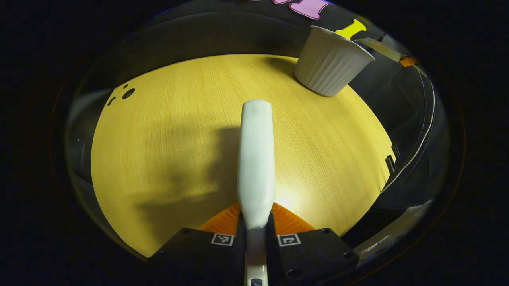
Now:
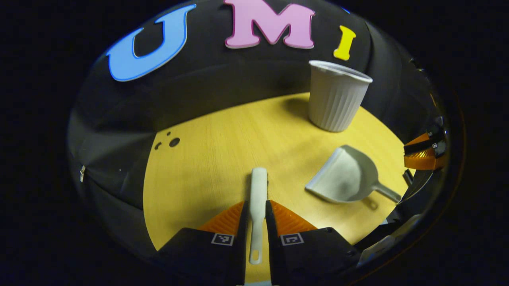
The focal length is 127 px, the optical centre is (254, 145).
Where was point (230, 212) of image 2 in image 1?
on the gripper
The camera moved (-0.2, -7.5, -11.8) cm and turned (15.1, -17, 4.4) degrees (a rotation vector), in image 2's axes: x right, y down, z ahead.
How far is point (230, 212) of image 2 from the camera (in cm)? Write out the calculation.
Same point in image 1: it moves with the camera, so can't triangulate
Estimated depth ~ 11.0 cm
